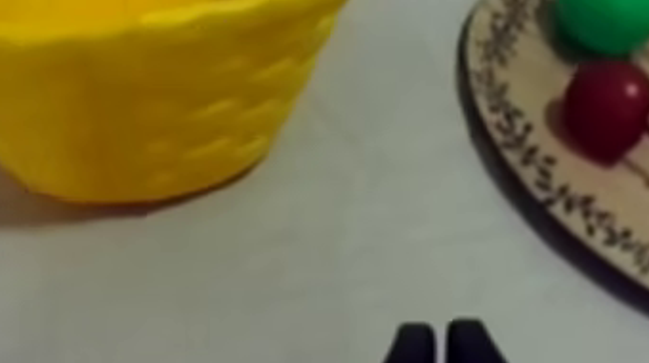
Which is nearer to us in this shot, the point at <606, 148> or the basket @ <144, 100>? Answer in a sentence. In the comparison between the point at <606, 148> and the basket @ <144, 100>, the closer to the camera is the basket @ <144, 100>.
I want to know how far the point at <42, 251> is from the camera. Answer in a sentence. Seen from the camera, the point at <42, 251> lies at a depth of 30.9 cm.
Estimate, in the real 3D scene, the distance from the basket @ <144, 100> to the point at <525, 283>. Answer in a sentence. A string stretched from the basket @ <144, 100> to the point at <525, 283> would measure 18.3 cm.
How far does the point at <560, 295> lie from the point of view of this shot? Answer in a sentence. Measured from the camera, the point at <560, 295> is 32.0 cm away.
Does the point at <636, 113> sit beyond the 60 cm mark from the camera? No.
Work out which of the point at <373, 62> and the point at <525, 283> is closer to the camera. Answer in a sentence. Of the point at <373, 62> and the point at <525, 283>, the lower depth value goes to the point at <525, 283>.
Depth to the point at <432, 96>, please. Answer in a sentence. The distance from the camera to the point at <432, 96> is 39.3 cm.
